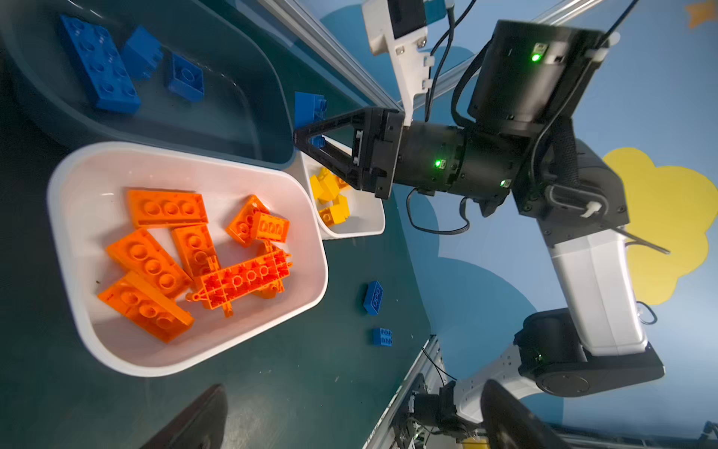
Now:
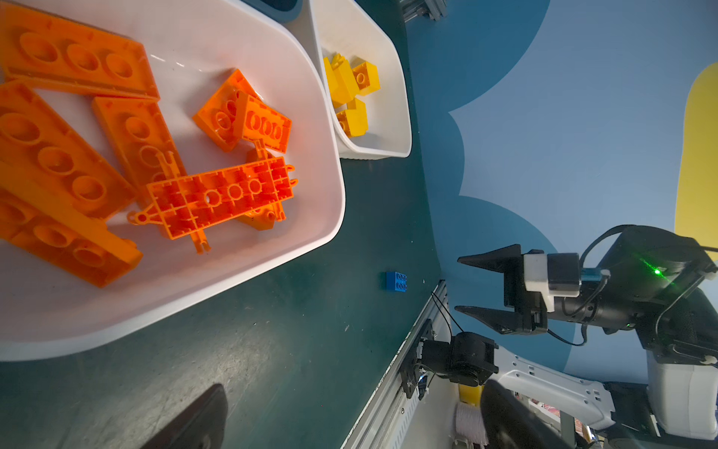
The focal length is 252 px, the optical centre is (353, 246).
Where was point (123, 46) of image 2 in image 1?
[191, 197]
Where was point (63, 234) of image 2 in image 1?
[155, 309]
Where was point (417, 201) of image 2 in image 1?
[401, 265]
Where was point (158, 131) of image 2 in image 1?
[206, 242]
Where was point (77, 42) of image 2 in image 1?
[169, 201]
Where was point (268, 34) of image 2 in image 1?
[274, 177]
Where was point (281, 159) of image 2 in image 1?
[281, 251]
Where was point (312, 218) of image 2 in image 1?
[304, 288]
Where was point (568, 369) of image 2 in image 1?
[568, 420]
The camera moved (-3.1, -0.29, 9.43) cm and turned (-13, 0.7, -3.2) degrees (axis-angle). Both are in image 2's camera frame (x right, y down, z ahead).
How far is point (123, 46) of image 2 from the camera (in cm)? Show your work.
In image 1: (191, 197)
Lens distortion: small, but non-square pixels can throw off triangulation
Depth by eye ≈ 15.4 cm
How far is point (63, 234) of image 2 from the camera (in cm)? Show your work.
In image 1: (155, 309)
Lens distortion: small
Without the rotation = (155, 309) rotated by (13, -0.7, 3.2) degrees = (153, 240)
Shift in x = 153 − 63 = 90 px
Pixels from centre = 153 − 353 = -200 px
Depth = (focal length × move right − pixels from centre × move ahead) ÷ shift = (252 × (-3.1) − (-200) × 9.43) ÷ 90 = (-781.2 − (-1886)) ÷ 90 = 1104.8 ÷ 90 = 12.3 cm
